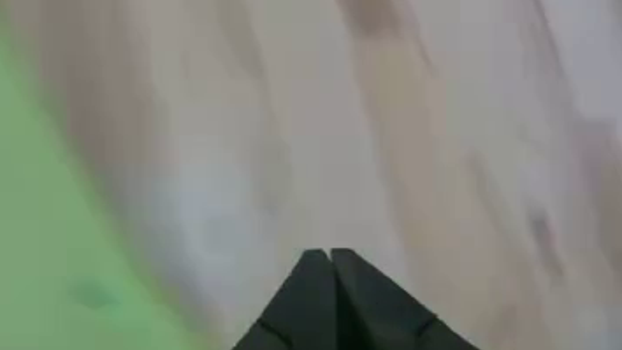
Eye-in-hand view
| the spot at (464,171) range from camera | 264 mm. |
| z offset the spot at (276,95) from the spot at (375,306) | 147 mm. |
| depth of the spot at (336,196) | 231 mm. |
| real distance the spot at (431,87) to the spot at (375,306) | 200 mm. |
